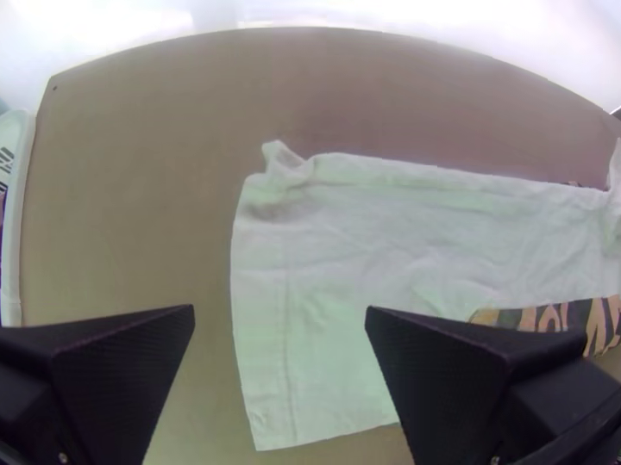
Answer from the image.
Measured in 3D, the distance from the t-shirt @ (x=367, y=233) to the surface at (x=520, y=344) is 16.0 centimeters.
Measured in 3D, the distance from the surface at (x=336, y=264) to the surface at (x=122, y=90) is 26.2 centimeters.
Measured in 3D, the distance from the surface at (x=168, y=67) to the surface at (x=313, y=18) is 17.3 centimeters.
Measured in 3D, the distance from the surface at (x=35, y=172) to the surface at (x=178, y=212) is 18.3 centimeters.
